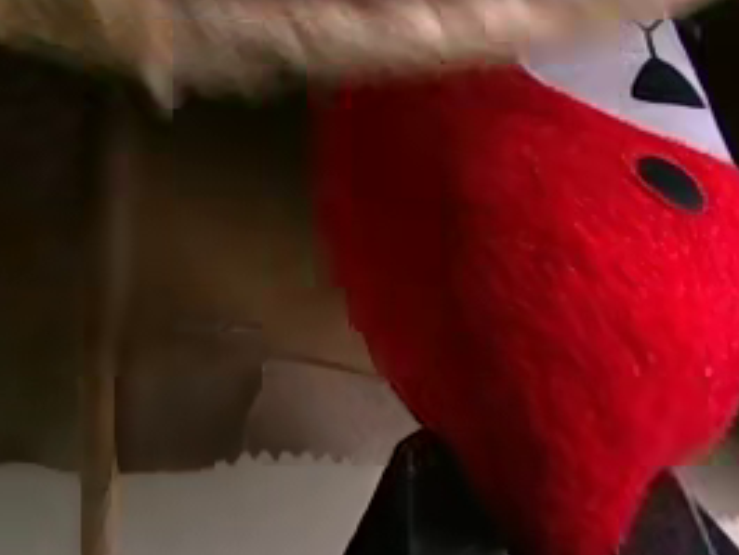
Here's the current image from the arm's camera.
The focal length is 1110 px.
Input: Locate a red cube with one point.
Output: I don't see any red cube in this image.
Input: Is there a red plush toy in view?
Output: yep
